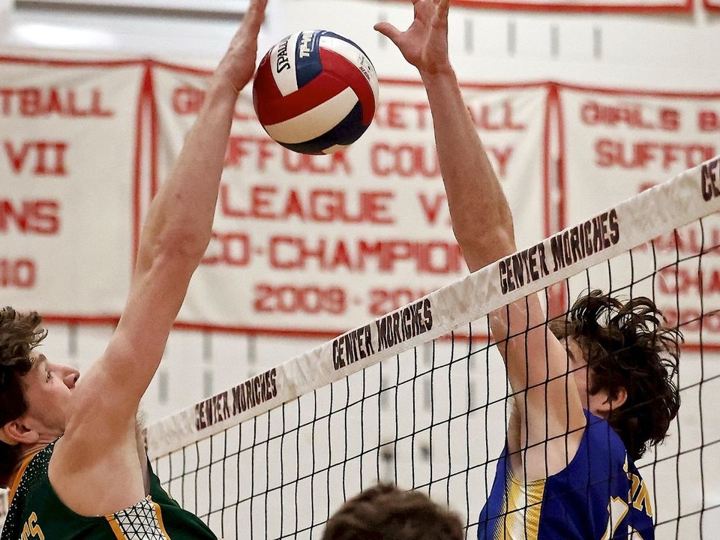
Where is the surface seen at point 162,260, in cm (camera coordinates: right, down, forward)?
(-45, -2, 553)

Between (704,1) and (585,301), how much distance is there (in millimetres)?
14265

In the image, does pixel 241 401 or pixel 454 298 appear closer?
pixel 454 298

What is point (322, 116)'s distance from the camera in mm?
7460

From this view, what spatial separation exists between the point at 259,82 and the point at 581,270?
4.53 ft

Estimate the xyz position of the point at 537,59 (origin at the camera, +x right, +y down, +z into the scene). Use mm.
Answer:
(1443, -1712, 20020)

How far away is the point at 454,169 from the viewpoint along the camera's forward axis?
6.79 metres

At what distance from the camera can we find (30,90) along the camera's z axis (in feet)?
60.3

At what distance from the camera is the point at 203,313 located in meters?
18.2

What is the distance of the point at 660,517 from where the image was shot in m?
18.5

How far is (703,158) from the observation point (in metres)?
19.9

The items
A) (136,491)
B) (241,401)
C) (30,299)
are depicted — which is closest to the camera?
(136,491)

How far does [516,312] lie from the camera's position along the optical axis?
6.63m

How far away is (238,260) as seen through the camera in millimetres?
18318

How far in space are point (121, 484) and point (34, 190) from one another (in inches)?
509

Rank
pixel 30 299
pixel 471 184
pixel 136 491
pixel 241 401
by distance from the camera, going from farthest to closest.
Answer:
pixel 30 299, pixel 241 401, pixel 471 184, pixel 136 491

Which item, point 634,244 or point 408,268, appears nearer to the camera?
point 634,244

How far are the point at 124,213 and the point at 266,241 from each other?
1.09 metres

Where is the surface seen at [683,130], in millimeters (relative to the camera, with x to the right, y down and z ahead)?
(2608, -1127, 19848)

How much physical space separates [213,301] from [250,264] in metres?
0.40

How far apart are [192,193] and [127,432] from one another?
58cm

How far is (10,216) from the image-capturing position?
18.0m

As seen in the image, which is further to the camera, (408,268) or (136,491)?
(408,268)
